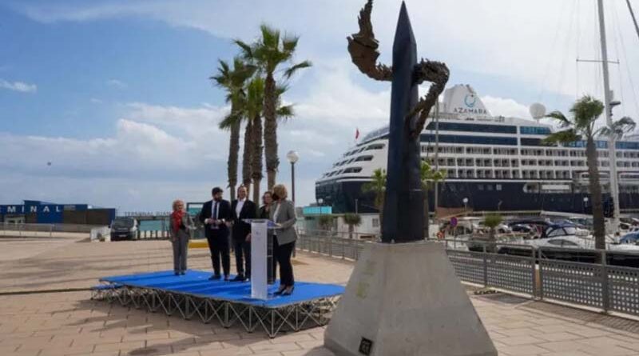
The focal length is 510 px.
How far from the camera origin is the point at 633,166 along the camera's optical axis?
56.8 m

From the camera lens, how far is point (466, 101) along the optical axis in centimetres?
5559

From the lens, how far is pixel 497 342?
5387 millimetres

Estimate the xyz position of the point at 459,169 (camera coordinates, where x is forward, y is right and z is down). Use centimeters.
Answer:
(4928, 1358, -85)

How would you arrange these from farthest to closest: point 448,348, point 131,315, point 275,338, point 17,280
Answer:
point 17,280
point 131,315
point 275,338
point 448,348

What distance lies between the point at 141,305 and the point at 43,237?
31211 millimetres

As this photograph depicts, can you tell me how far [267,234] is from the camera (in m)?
6.59

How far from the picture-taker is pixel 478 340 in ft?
15.8

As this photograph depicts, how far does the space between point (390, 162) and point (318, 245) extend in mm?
12668

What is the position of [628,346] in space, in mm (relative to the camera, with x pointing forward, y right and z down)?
(5176, 3142, 1715)

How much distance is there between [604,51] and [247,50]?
68.4 feet

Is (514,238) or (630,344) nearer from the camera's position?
(630,344)

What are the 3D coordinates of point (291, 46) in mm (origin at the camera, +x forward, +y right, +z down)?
(16141, -875, -4157)

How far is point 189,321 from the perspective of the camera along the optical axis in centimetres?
679

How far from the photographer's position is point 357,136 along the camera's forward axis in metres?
54.2

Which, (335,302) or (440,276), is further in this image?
(335,302)

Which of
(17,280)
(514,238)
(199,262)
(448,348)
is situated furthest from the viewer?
(514,238)

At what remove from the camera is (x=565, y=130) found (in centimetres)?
1769

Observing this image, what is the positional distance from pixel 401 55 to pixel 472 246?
12124mm

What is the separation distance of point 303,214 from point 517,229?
1434cm

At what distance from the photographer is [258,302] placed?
19.1ft

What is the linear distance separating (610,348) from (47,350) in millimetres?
5825

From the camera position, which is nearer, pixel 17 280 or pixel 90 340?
pixel 90 340
